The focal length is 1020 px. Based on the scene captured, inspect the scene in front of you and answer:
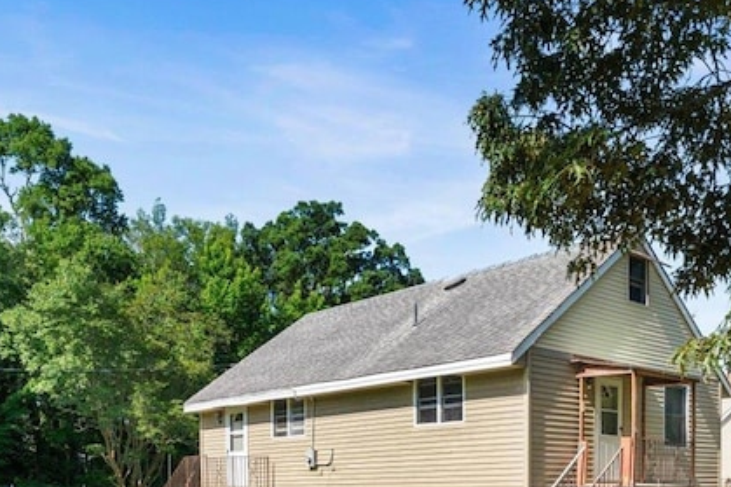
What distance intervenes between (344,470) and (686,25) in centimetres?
1560

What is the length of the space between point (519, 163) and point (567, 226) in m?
0.77

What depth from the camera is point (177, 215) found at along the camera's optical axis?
5805cm

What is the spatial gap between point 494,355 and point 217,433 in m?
11.8

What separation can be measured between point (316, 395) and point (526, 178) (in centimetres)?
1512

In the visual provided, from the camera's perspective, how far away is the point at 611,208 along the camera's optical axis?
388 inches

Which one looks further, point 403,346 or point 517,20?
point 403,346

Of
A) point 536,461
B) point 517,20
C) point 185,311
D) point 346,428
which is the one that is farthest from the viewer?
point 185,311

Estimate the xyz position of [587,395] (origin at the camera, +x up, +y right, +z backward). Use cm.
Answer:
(-308, 450, -2047)

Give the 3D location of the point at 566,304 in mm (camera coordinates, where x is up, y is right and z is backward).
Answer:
(-1203, 3951, -19908)

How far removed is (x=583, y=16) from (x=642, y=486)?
12.6 meters

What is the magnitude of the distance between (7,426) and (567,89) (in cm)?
3553

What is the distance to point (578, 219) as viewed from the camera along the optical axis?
9.70 m

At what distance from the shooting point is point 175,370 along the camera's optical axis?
115ft

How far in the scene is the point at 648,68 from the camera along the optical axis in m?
9.66

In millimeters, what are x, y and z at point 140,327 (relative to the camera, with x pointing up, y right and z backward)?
(-2929, -7852, -35720)

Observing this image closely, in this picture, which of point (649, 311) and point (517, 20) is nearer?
point (517, 20)

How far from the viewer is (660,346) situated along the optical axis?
2244 cm

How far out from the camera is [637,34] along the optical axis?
31.0 ft

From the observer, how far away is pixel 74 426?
4115 centimetres

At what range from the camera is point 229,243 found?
5486 cm

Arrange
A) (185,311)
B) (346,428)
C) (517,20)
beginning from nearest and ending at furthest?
(517,20) → (346,428) → (185,311)

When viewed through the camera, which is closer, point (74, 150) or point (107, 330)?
point (107, 330)
